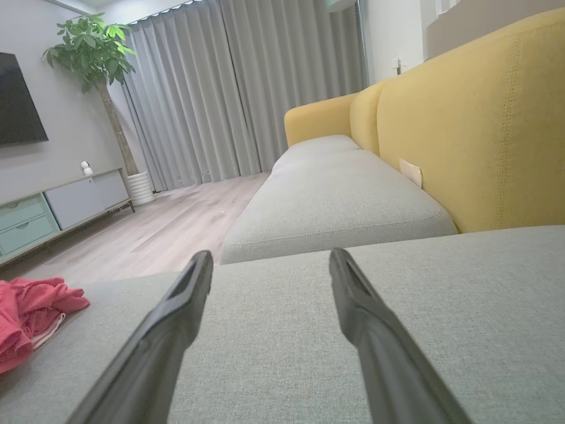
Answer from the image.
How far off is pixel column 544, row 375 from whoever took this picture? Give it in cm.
approx. 20.4cm
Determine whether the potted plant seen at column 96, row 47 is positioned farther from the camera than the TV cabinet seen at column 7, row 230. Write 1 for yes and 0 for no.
1
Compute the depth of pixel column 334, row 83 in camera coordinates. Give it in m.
approx. 3.545m
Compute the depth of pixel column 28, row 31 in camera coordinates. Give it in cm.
approx. 254.8cm
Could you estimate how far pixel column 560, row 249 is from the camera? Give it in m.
approx. 0.364m
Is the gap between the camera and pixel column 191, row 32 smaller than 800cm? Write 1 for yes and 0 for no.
1
